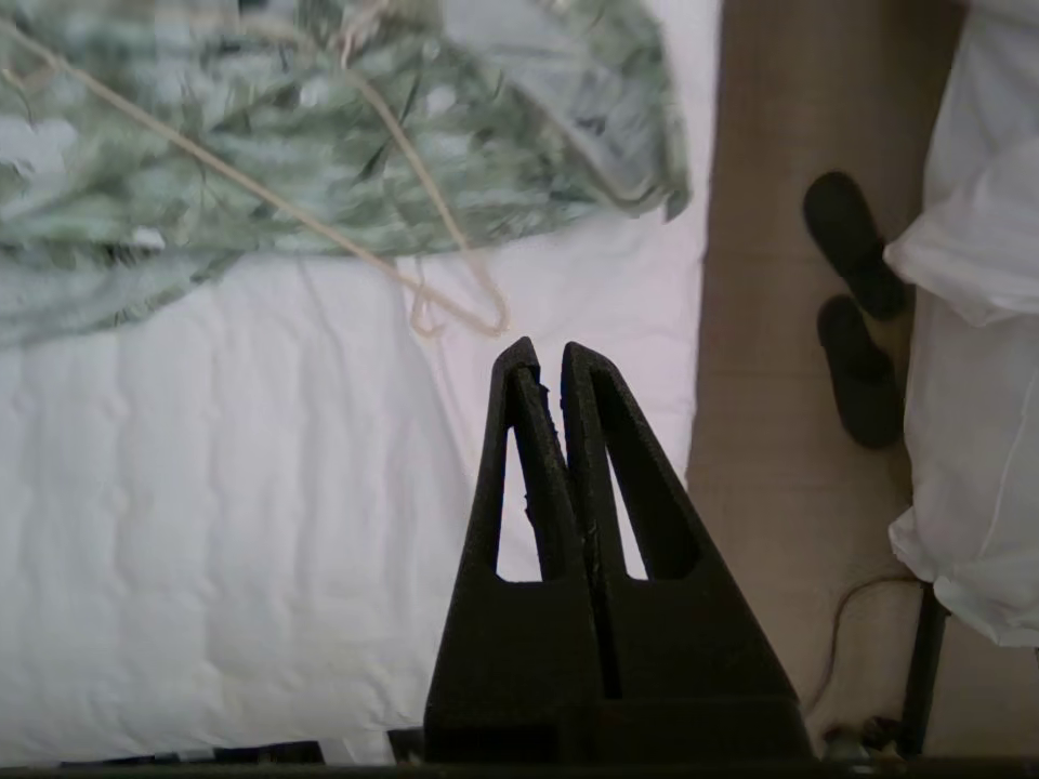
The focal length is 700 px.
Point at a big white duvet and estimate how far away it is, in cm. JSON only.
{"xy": [137, 512], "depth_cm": 49.7}
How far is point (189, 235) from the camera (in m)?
0.473
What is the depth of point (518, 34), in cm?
48.5
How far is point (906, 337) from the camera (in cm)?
116.4
